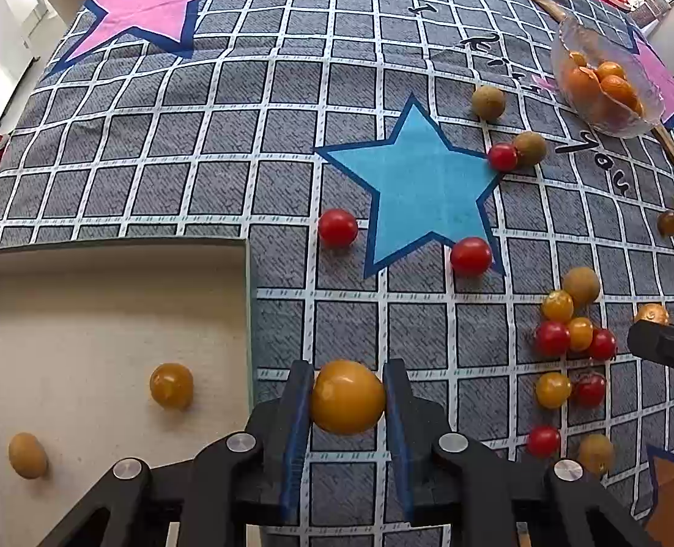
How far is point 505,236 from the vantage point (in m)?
0.22

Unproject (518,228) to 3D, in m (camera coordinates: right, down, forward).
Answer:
(0.118, -0.029, 0.224)

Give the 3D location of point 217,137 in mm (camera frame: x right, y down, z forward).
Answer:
(-79, -89, 227)

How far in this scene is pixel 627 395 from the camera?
19.6 centimetres

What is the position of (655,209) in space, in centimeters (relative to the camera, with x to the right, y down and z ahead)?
(28.6, -5.8, 24.6)

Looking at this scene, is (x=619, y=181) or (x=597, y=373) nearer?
(x=597, y=373)

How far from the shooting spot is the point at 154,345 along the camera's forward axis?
185 mm

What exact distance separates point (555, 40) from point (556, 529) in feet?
1.14

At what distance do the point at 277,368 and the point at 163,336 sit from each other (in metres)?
0.07

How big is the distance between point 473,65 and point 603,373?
26.0 centimetres

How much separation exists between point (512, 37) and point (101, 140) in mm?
365

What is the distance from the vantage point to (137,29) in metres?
0.26

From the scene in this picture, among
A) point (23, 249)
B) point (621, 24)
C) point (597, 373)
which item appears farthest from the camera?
point (621, 24)

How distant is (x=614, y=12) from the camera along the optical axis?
0.35 meters

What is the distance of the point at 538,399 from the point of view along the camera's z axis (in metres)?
0.19

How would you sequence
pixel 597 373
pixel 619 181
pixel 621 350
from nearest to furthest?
pixel 597 373
pixel 621 350
pixel 619 181

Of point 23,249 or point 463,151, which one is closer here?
point 23,249

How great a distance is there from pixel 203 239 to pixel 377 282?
0.312 ft

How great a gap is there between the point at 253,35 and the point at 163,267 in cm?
20.1

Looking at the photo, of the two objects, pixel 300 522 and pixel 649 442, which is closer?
pixel 300 522

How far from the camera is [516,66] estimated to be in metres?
0.27

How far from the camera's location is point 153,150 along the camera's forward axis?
22.3 centimetres

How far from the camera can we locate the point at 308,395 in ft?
0.33
